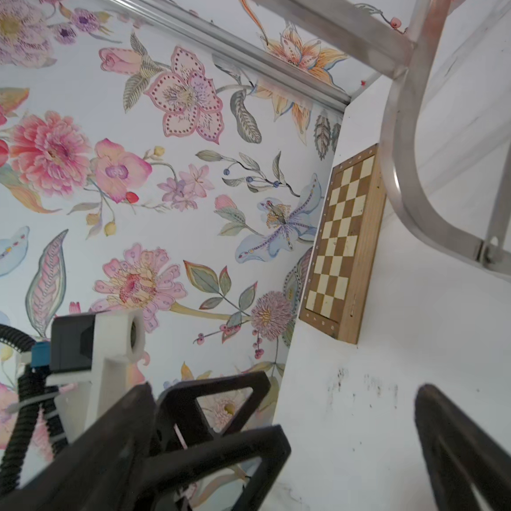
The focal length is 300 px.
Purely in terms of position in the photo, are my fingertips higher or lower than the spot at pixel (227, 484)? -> The fingertips are higher in the photo.
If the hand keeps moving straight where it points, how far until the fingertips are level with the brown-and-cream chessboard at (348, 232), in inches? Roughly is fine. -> Something like 11 inches.
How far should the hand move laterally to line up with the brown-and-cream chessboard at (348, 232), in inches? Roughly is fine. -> My estimate is 3 inches right.
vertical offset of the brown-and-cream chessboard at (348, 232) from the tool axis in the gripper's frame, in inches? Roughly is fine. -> Move 3 inches down.
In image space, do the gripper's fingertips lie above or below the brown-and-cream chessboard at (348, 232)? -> The gripper's fingertips appear below the brown-and-cream chessboard at (348, 232) in the shot.
